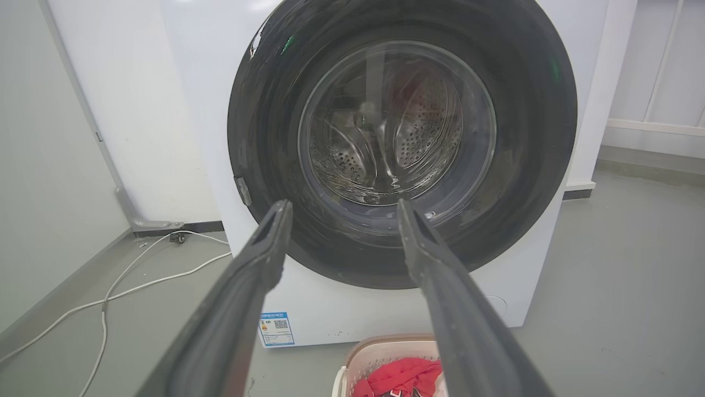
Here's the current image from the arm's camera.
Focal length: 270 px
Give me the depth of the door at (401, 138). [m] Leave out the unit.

0.47

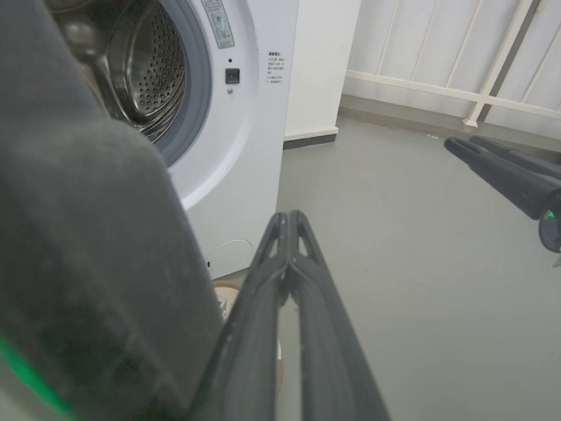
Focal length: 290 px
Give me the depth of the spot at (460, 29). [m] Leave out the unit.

1.36

